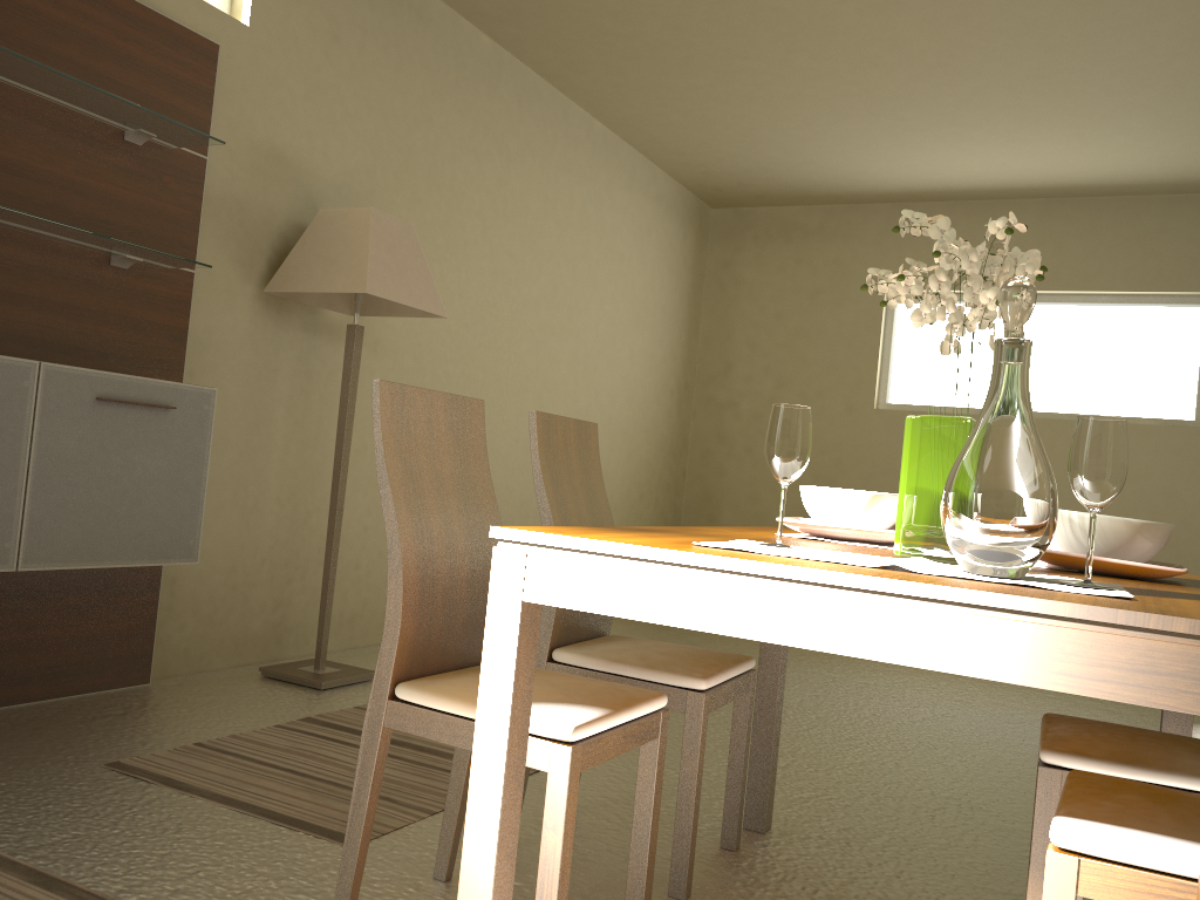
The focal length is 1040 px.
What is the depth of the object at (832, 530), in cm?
224.7
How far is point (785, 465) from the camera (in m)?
1.663
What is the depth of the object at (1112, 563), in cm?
194.4
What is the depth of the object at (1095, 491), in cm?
142.7
